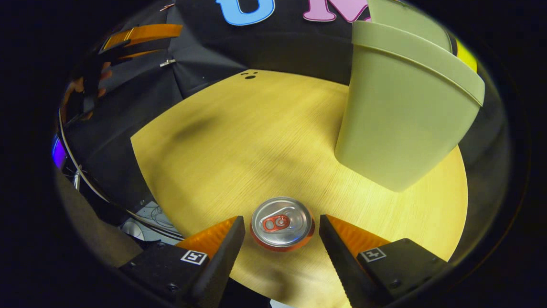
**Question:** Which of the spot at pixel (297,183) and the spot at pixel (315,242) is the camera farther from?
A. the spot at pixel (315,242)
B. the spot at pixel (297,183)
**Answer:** B. the spot at pixel (297,183)

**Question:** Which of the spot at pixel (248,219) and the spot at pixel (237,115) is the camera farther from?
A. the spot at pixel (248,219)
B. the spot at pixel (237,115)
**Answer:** B. the spot at pixel (237,115)

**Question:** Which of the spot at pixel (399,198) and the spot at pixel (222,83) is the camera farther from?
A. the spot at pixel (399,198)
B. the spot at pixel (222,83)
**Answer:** B. the spot at pixel (222,83)

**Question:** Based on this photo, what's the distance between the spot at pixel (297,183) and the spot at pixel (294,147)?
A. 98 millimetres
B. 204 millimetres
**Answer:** A. 98 millimetres

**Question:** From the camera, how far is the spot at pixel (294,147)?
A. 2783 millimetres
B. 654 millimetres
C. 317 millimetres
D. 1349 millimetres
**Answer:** C. 317 millimetres

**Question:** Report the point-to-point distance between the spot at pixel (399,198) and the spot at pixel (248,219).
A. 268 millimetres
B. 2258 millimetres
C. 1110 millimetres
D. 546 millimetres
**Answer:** A. 268 millimetres

